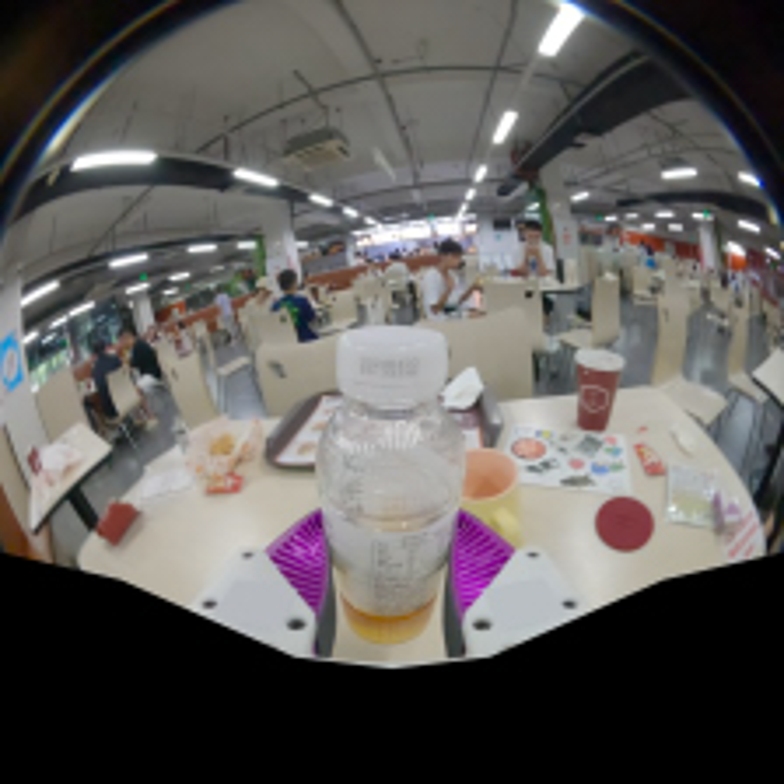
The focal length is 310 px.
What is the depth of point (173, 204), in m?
3.730
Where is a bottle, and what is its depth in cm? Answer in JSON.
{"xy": [390, 460], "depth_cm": 9.0}
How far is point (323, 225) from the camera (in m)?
7.381
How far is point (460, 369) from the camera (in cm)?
84.8
